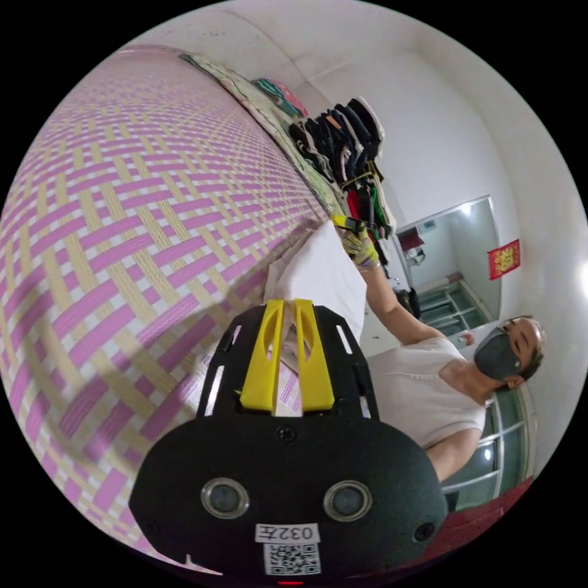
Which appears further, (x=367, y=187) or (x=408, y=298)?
(x=408, y=298)

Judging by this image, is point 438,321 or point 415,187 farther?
point 438,321

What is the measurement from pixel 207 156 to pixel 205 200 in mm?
144

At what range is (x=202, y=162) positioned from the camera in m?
0.232

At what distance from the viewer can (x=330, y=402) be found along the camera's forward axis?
61mm

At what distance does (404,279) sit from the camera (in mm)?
2296

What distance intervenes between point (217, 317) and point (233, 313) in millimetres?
22

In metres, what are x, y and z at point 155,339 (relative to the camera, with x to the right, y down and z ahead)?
(-0.131, 0.036, 0.127)

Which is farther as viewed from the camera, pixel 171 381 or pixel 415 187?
pixel 415 187

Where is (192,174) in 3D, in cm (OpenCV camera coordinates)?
(-17.3, -20.9, 20.9)

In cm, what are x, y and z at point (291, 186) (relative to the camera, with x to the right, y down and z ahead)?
(-1.8, -41.4, 54.8)

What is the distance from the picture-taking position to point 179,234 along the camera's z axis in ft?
0.573

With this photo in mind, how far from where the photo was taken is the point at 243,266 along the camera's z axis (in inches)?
9.56

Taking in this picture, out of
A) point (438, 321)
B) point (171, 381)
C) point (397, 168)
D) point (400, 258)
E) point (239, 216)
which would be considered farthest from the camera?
point (438, 321)

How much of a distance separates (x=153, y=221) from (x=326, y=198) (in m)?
0.802

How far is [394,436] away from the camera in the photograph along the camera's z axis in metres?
0.043

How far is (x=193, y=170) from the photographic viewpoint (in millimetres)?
211

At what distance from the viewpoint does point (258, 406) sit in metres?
0.060

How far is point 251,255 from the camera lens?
10.40 inches

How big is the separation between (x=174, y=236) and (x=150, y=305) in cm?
8.9

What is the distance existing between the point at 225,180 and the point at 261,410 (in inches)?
14.49

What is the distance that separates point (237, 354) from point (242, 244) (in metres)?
0.219

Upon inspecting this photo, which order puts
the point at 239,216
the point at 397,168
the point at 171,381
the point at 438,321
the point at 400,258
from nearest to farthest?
1. the point at 171,381
2. the point at 239,216
3. the point at 397,168
4. the point at 400,258
5. the point at 438,321
